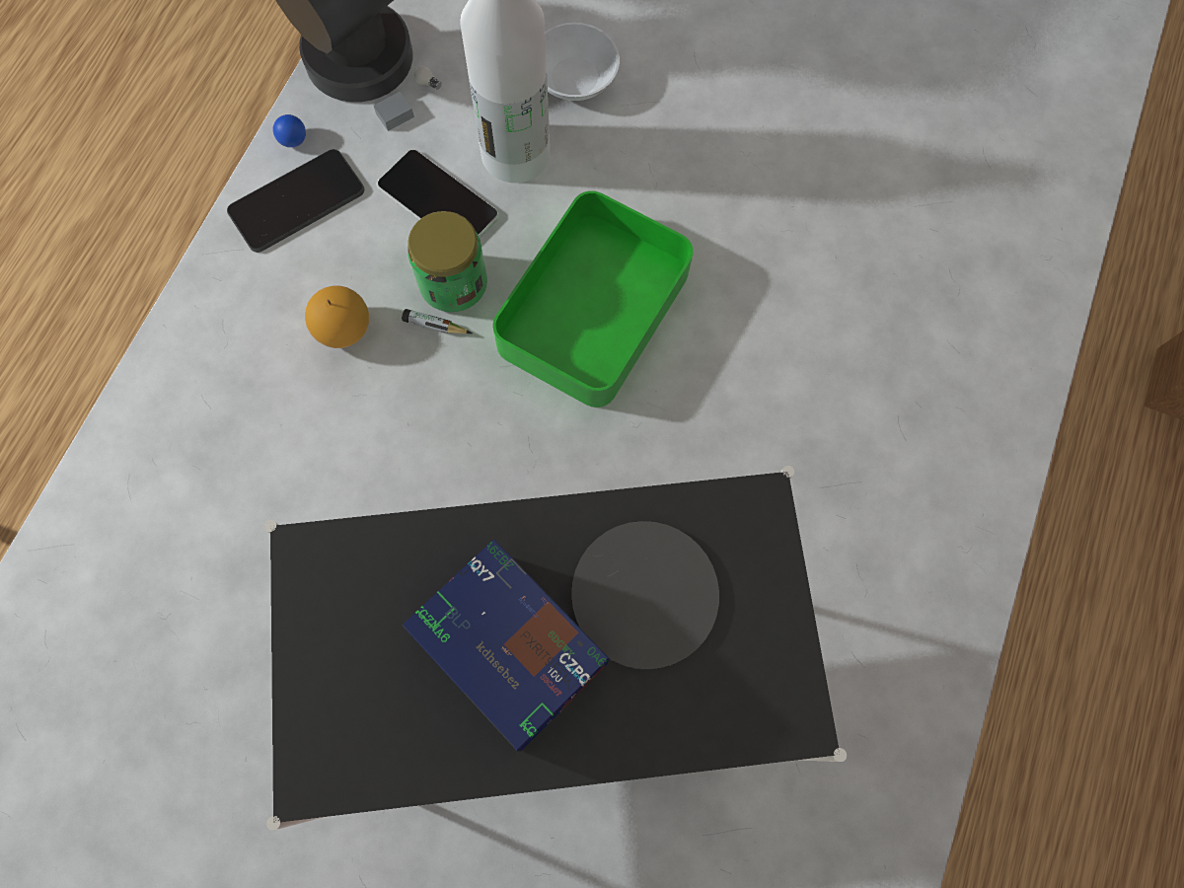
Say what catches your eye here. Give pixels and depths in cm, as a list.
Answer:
- coaster (645,595): 61.3 cm
- ball (289,130): 118.6 cm

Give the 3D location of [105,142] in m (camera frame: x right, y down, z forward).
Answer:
(-1.121, -0.694, 2.203)

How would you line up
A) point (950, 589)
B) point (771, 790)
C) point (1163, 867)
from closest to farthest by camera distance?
1. point (771, 790)
2. point (950, 589)
3. point (1163, 867)

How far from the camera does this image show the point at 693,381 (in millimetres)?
1130

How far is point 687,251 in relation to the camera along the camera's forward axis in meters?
1.140

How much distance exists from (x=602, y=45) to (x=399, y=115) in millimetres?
280

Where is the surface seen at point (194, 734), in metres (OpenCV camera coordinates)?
(-0.415, 0.304, 1.000)

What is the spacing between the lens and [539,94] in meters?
1.074

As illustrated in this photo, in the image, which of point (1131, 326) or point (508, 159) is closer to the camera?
point (508, 159)

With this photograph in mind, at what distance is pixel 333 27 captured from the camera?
110.8cm

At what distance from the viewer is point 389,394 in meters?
1.119

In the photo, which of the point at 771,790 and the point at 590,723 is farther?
the point at 771,790

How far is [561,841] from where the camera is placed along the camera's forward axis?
3.194ft

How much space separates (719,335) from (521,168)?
1.054 feet

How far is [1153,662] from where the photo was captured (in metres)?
1.878

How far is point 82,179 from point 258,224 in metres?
1.289

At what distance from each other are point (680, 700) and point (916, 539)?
1.877ft

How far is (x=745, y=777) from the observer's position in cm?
99.5
